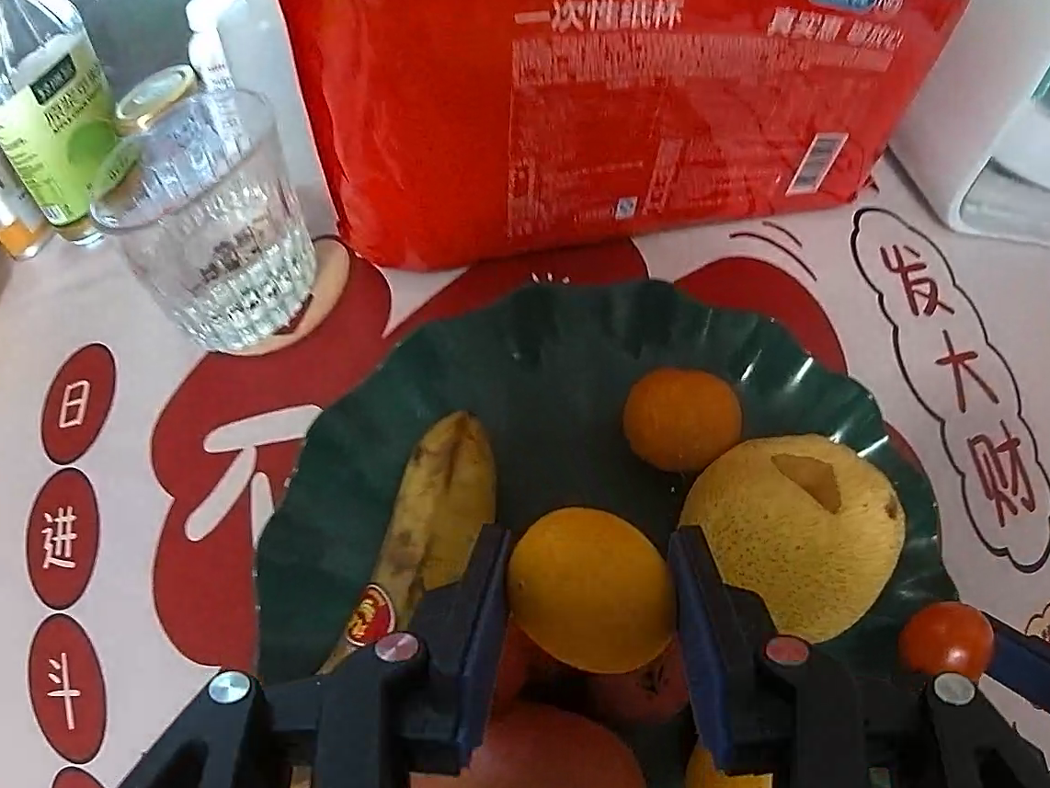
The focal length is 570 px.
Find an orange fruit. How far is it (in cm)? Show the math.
Location: (679, 418)
Edge pixels: (622, 420), (741, 420)
Size in the image = 741 - 622 = 119 px
Real size ≈ 3.9 cm
Depth = focal length * real size / size in the image = 570 * 3.9 / 119 = 18.7 cm
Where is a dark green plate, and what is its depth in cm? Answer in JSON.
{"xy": [542, 364], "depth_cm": 20.3}
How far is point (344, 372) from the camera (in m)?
0.213
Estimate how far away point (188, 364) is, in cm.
20.7
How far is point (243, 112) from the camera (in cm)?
19.2
